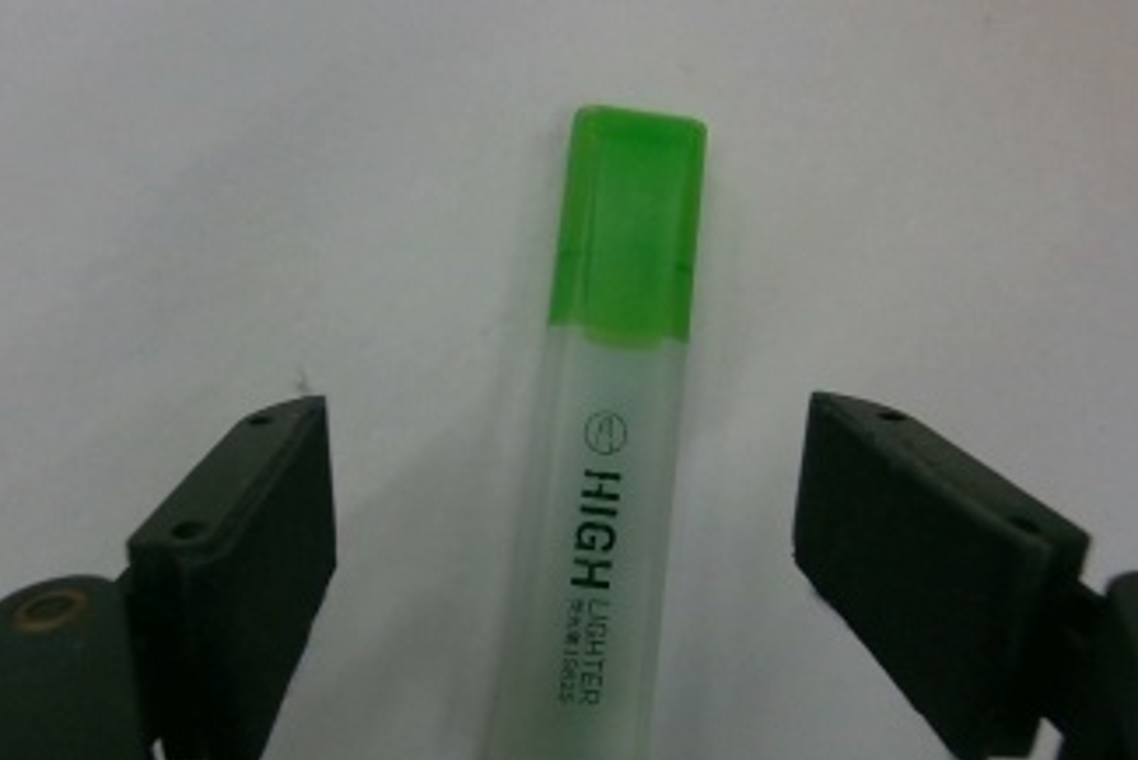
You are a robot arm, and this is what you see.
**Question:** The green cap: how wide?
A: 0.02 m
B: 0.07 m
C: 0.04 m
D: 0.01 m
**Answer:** A

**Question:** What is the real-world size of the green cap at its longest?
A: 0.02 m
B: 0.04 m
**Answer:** B

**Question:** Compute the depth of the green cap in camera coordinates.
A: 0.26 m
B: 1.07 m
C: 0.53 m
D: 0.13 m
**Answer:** D

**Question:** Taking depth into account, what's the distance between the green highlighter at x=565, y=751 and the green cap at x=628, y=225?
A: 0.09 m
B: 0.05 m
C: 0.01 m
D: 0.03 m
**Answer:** A

